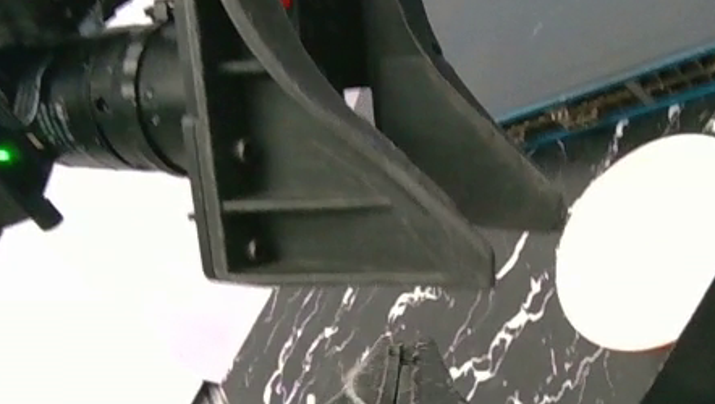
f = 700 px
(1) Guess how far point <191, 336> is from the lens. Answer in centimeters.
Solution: 82
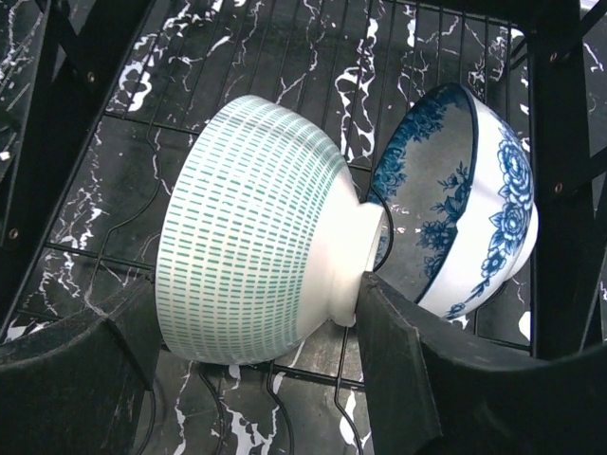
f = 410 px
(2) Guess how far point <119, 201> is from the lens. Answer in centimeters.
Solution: 26
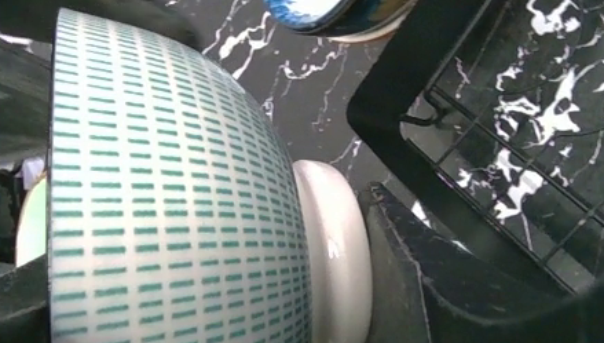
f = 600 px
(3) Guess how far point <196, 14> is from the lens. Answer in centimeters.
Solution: 51
